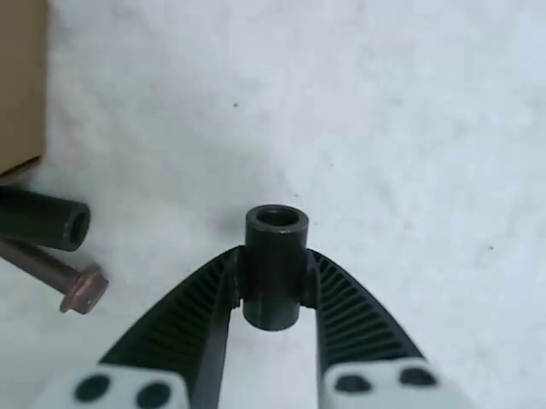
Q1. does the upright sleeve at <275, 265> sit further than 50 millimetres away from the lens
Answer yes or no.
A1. Yes

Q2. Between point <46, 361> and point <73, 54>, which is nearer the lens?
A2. Point <73, 54>

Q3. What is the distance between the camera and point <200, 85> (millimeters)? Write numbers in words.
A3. One hundred thirty-one millimetres

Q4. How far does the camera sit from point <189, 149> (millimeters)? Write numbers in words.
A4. One hundred forty millimetres

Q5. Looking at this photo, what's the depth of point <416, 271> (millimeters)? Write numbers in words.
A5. One hundred fifty-six millimetres

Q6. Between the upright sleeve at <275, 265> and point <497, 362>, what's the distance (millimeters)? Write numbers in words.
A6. One hundred twenty-eight millimetres

